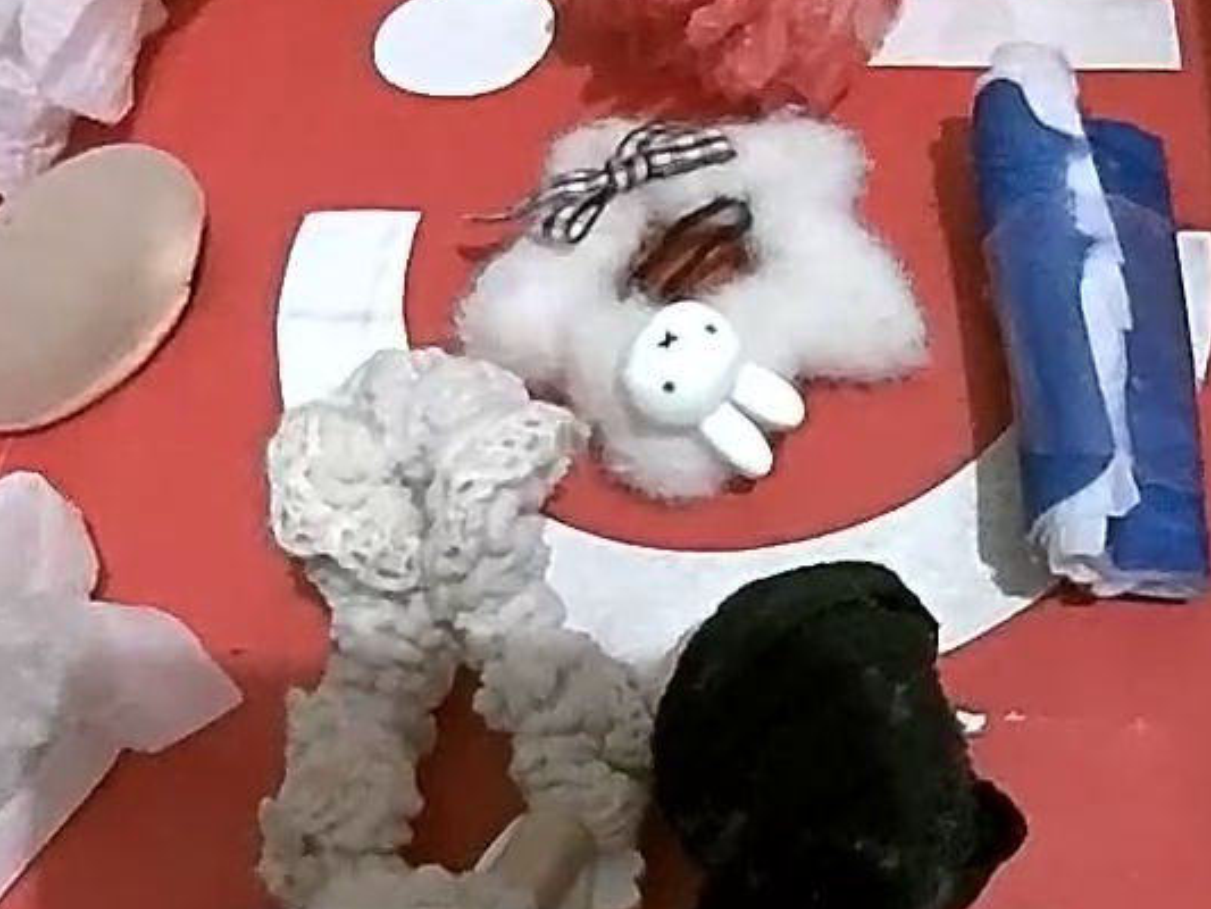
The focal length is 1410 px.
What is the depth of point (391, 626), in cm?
15.7
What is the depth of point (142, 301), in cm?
19.6
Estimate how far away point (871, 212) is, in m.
0.20
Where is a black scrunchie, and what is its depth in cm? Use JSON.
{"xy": [814, 780], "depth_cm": 13.2}
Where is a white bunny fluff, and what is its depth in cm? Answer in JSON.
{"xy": [687, 294], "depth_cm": 18.4}
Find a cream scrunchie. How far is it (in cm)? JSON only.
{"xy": [441, 701], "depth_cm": 16.9}
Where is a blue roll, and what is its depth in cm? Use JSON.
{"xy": [1096, 323], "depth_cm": 16.4}
